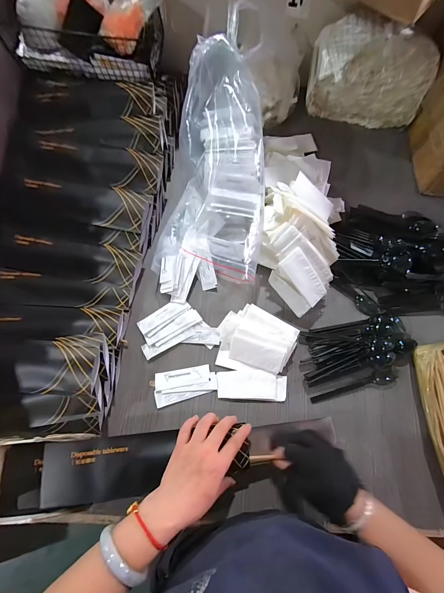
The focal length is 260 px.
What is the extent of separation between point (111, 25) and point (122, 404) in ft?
2.238

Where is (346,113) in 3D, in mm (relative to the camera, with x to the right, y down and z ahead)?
(307, -426, 671)

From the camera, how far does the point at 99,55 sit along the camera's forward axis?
0.606m

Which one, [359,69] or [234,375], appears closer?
[234,375]

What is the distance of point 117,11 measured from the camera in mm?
587

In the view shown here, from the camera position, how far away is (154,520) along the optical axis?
0.261 meters

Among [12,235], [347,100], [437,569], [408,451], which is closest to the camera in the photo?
[437,569]

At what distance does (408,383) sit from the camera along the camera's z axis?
42.6 centimetres

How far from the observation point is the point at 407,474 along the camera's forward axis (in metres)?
0.368

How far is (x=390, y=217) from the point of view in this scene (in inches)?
20.52

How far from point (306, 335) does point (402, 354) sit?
0.601 feet

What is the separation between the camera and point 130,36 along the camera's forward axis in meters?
0.589

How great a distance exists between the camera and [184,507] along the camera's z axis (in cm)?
27.1

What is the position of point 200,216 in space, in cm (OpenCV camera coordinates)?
(-3.5, -13.9, 52.5)

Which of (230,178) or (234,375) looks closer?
(234,375)

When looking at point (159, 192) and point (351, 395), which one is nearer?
point (351, 395)

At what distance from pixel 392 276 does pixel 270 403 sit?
0.336 meters

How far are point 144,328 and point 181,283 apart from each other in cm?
10.4

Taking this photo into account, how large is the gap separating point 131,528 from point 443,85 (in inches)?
35.87

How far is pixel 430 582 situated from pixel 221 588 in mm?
228

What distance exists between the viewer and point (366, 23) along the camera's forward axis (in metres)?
0.579

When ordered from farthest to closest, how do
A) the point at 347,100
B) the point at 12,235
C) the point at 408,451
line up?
the point at 347,100
the point at 12,235
the point at 408,451

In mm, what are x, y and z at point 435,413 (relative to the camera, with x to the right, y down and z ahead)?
(350, 193, 366)
